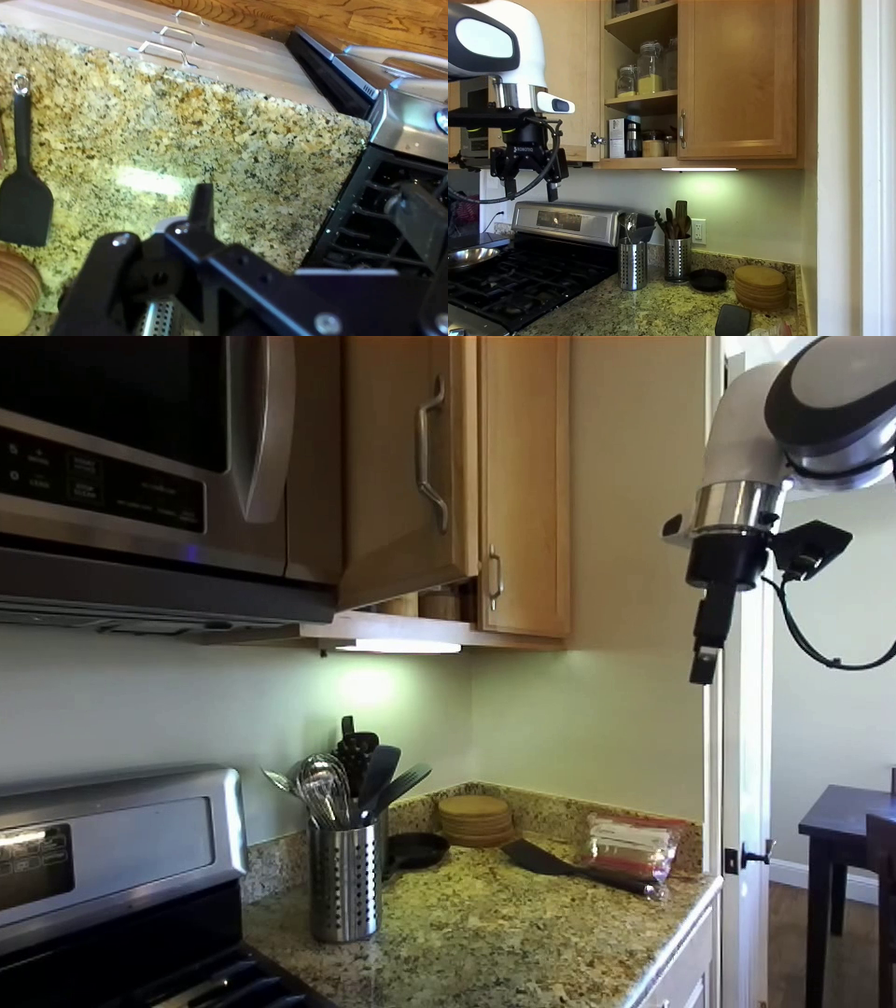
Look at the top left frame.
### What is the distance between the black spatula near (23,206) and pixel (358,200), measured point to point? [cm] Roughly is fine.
64

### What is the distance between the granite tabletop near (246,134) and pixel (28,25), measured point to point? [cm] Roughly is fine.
38

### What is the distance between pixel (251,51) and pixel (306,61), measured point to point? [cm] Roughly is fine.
24

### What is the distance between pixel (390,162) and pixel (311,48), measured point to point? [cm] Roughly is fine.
64

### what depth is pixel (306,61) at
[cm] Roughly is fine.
115

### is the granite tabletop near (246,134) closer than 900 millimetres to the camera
Yes

